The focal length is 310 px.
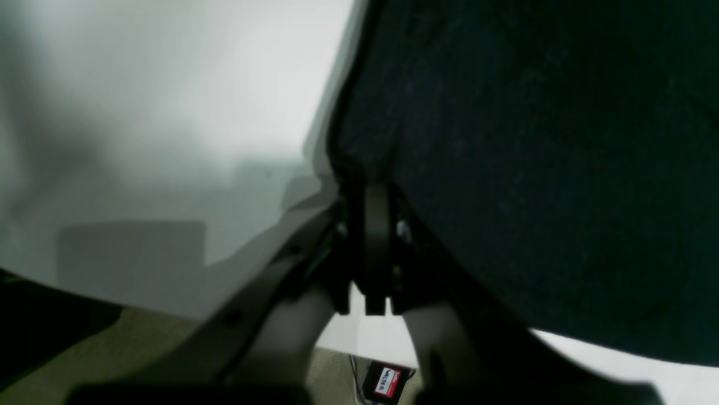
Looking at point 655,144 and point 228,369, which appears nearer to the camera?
point 228,369

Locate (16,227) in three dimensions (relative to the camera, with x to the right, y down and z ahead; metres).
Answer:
(-0.136, 0.008, 0.116)

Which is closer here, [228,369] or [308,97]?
[228,369]

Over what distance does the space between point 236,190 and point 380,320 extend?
0.081 metres

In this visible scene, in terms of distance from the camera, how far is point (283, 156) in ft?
0.404

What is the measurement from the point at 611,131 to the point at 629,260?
57 millimetres

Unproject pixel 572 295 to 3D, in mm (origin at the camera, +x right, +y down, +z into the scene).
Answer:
(90, 39, 131)

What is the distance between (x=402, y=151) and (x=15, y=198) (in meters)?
0.151

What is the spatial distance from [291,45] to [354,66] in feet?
0.090

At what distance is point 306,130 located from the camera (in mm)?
123

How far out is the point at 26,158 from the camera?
0.376ft

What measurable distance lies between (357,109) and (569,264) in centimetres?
11.0

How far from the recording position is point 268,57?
120 millimetres

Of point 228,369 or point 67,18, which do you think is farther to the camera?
point 67,18

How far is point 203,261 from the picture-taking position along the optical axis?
123 millimetres

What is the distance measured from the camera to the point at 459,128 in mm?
119

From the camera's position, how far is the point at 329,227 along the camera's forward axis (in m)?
0.092

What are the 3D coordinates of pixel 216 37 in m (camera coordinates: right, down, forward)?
(-0.058, -0.065, 0.118)

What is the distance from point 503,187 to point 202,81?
4.98 inches

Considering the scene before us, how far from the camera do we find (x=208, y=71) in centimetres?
11.9

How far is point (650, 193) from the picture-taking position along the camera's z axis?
13.1 centimetres
